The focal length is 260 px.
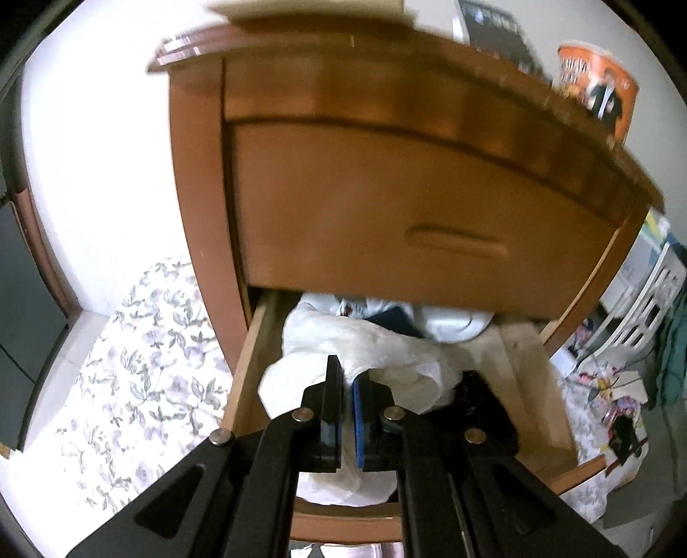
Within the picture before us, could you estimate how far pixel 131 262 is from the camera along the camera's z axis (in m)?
0.653

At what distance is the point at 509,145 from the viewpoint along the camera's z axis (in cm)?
13.4

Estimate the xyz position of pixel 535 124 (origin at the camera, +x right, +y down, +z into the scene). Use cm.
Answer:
(13.4, -11.8, 11.6)

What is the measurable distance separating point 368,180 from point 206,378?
0.442m

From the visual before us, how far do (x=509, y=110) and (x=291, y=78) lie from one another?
14.0 cm

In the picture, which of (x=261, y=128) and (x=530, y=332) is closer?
(x=261, y=128)

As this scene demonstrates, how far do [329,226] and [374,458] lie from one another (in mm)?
163

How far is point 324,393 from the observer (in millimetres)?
92

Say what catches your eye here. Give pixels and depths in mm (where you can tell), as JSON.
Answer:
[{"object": "reddish wooden dresser", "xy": [386, 194], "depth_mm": 174}, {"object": "white garment", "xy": [377, 347]}, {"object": "open drawer", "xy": [253, 342], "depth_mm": 233}, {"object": "dark blue cloth", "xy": [396, 320], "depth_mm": 276}]

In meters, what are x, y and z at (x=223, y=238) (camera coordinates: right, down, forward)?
(-0.096, -0.046, 0.194)

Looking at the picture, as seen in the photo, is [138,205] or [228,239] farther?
[138,205]

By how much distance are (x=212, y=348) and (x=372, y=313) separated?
0.360 meters

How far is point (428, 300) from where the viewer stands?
0.242 meters

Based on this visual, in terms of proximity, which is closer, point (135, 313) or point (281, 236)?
point (281, 236)

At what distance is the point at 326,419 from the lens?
7.8 cm

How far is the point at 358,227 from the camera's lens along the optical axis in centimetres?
19.4

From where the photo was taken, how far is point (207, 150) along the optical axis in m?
0.144

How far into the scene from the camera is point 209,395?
1.329 feet
